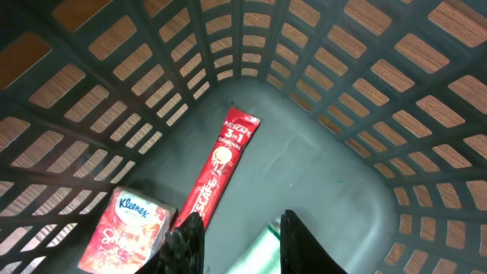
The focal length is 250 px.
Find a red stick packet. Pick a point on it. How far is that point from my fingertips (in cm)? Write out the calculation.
Where the fingertips would meet: pixel (241, 225), depth ≈ 9.5 cm
Red stick packet: pixel (240, 124), depth ≈ 24.7 cm
Forward = object depth - fingertip depth = 24.7 - 9.5 = 15.2 cm
Right of the fingertips ≈ -0.3 cm
Down from the fingertips ≈ -4.7 cm
Distance = sqrt(forward^2 + right^2 + down^2) = sqrt(15.2^2 + (-0.3)^2 + (-4.7)^2) = 15.9 cm
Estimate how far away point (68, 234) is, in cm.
21.4
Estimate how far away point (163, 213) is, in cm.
21.0
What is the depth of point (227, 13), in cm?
17.3
